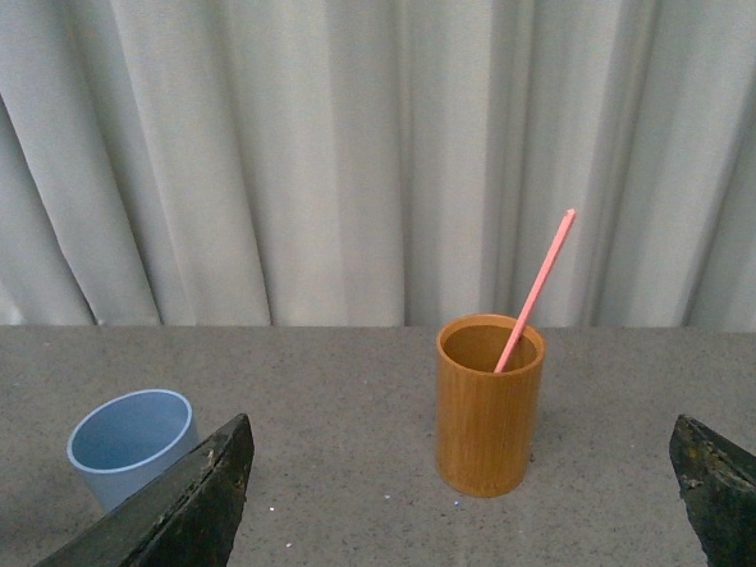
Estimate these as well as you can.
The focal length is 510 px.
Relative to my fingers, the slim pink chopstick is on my right.
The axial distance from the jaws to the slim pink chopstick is 297 mm.
